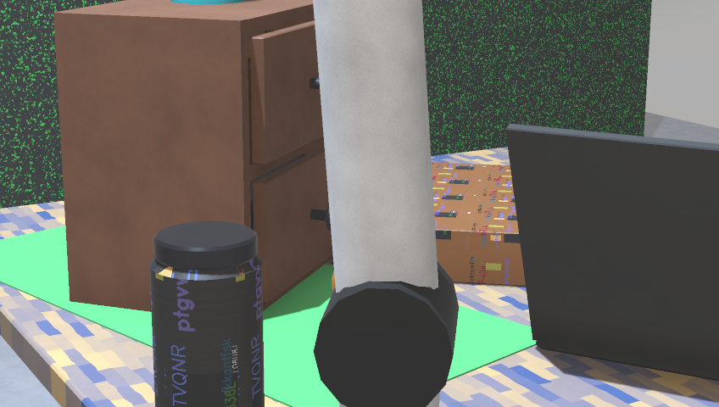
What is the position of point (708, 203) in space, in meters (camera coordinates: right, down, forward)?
(0.240, 0.000, 0.871)

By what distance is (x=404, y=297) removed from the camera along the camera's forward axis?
69.9cm

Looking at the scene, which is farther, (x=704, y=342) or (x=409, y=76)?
(x=704, y=342)

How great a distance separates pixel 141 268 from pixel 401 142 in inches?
18.23

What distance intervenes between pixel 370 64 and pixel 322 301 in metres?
0.48

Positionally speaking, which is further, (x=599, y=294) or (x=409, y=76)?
(x=599, y=294)

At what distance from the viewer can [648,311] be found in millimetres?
951

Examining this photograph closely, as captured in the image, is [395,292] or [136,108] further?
[136,108]

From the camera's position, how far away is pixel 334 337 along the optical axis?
0.71 m

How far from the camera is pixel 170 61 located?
104.1 cm

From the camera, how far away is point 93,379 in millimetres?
958

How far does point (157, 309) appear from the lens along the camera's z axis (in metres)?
0.82

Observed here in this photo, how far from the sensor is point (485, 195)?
4.284ft

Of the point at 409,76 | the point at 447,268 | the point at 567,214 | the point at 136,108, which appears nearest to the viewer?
the point at 409,76

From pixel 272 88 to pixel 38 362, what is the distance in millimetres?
293

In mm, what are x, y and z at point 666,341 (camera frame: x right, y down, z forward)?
(233, 105, 960)

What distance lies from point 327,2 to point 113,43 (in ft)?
1.37

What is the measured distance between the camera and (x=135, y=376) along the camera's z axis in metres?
0.96

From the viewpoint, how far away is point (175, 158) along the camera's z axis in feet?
3.48

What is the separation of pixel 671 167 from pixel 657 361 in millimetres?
183

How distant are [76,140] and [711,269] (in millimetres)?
539

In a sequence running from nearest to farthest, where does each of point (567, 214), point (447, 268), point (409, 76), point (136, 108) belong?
point (409, 76) → point (567, 214) → point (136, 108) → point (447, 268)

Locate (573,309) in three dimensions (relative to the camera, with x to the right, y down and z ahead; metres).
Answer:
(0.167, 0.083, 0.984)
